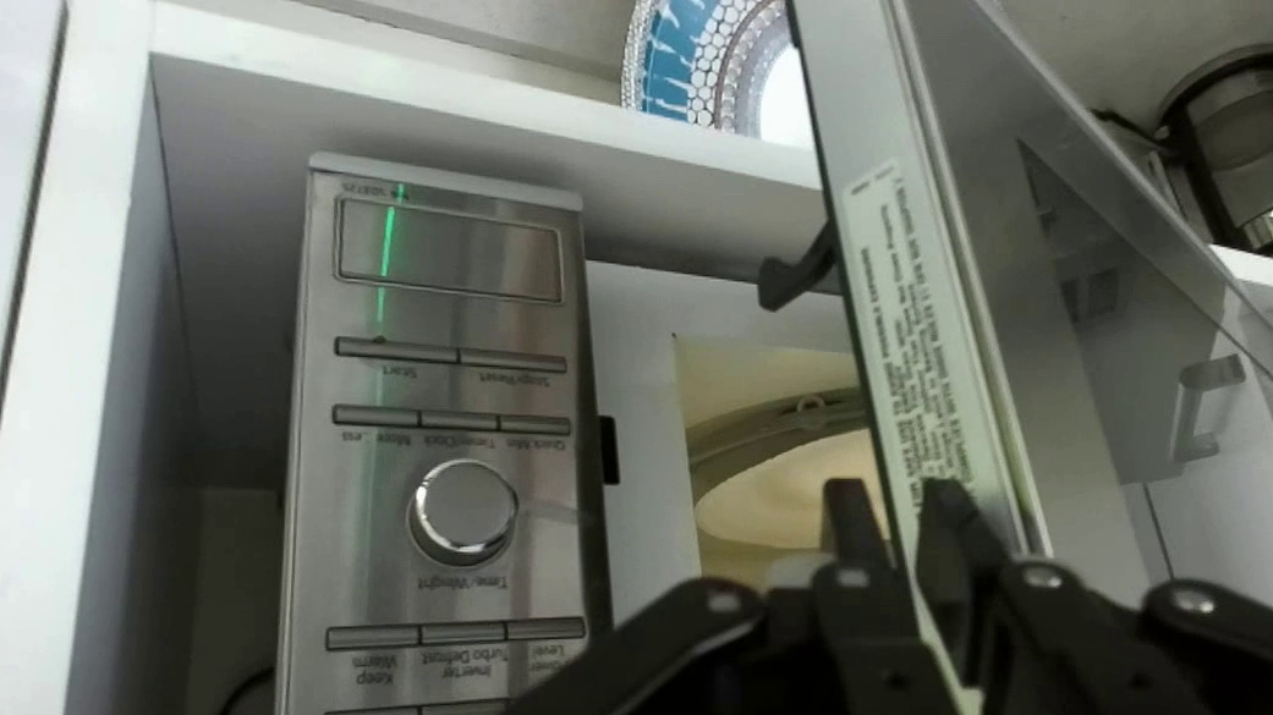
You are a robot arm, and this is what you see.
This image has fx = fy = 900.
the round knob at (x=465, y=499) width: 0.027 metres
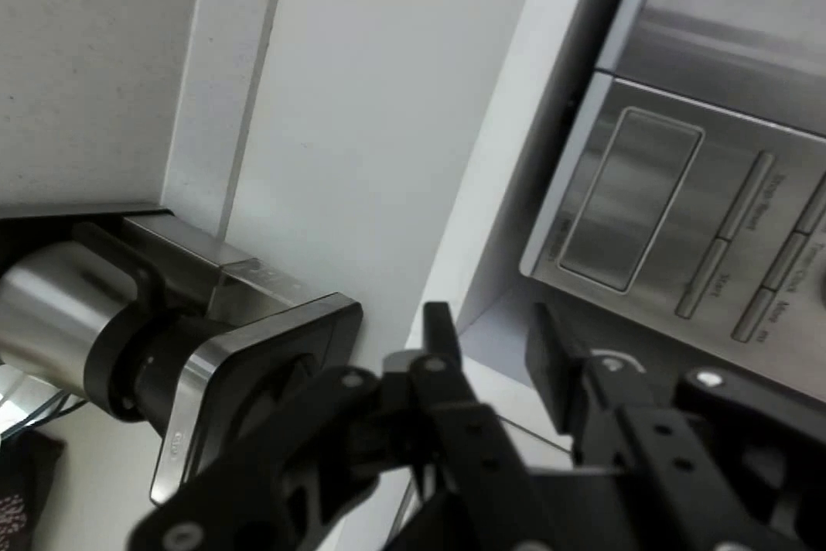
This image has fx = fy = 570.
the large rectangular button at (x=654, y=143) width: 0.029 metres
